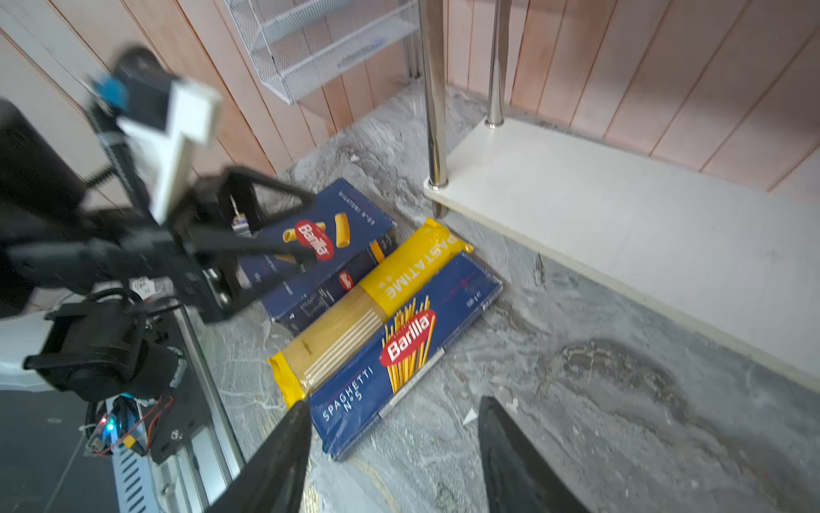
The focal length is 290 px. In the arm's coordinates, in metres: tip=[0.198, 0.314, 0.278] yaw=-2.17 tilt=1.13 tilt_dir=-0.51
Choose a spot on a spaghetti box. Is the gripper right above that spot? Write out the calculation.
Spaghetti box: at (391, 362)
Where the gripper would land: (434, 463)
Gap right in the image ≈ -0.038 m
Gap up in the image ≈ 0.086 m
Image right, in the arm's axes = (cos(yaw), sin(yaw)) = (cos(-2.17), sin(-2.17)) = (-0.564, -0.826)
Image up, in the arm's axes = (-sin(yaw), cos(yaw)) = (0.826, -0.564)
Move = gap right · image right + gap up · image up = -0.038 · (-0.564, -0.826) + 0.086 · (0.826, -0.564) = (0.092, -0.017) m
Target = tip + move = (0.198, 0.314) + (0.092, -0.017) = (0.290, 0.297) m
Distance to move = √(0.092² + (-0.017)²) = 0.094 m
Lined up (within 0.02 m)? 0.094 ≥ 0.02, so no
